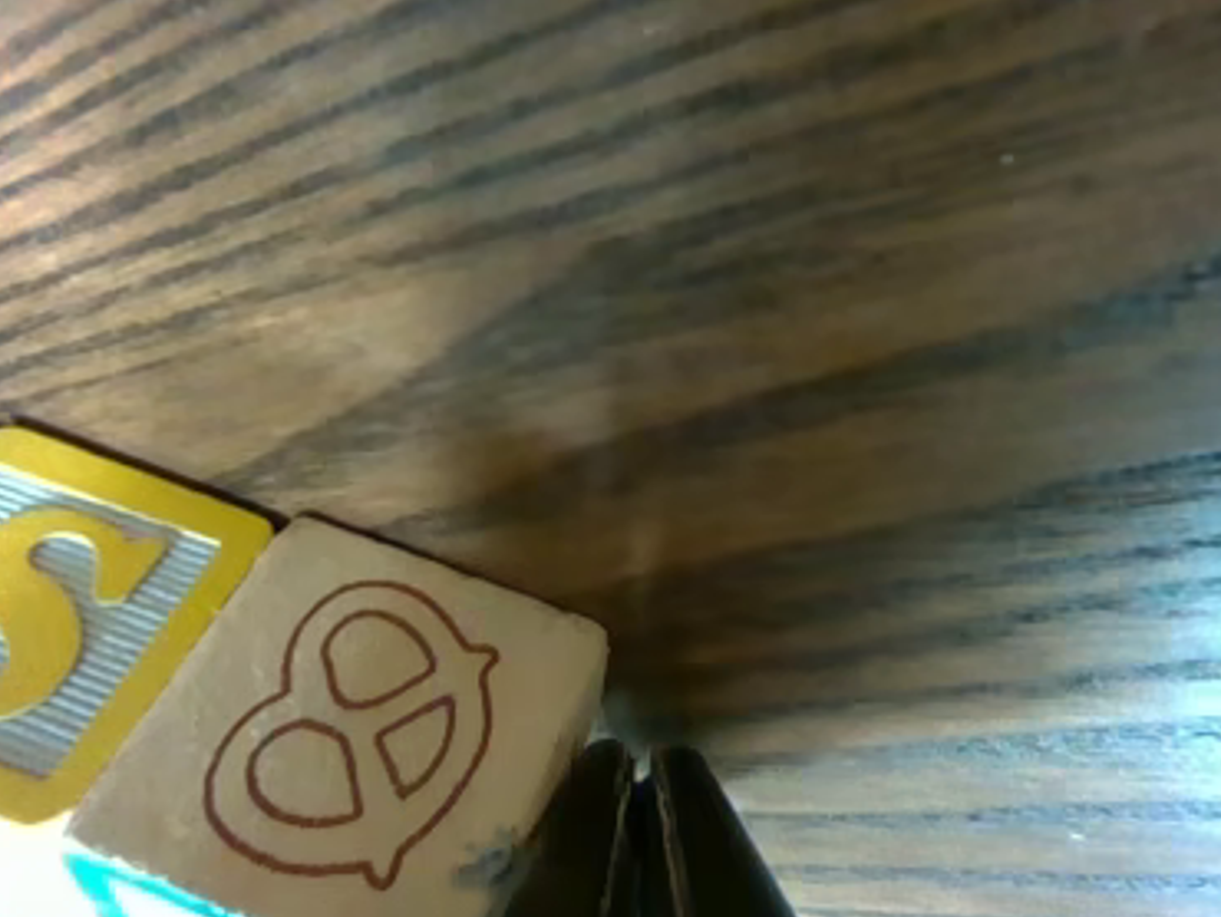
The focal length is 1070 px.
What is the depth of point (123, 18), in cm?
6.3
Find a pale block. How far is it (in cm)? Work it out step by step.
Position in the image: (308, 809)
Edge pixels: (164, 700), (502, 865)
Size in pixels = √((502 − 164)² + (865 − 700)²) = 376 px
Physical size ≈ 2.9 cm
Distance from the camera = focal length × physical size ÷ size in pixels = 1070 × 2.9 ÷ 376 = 8.3 cm
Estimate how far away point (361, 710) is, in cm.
8.2
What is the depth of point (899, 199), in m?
0.05
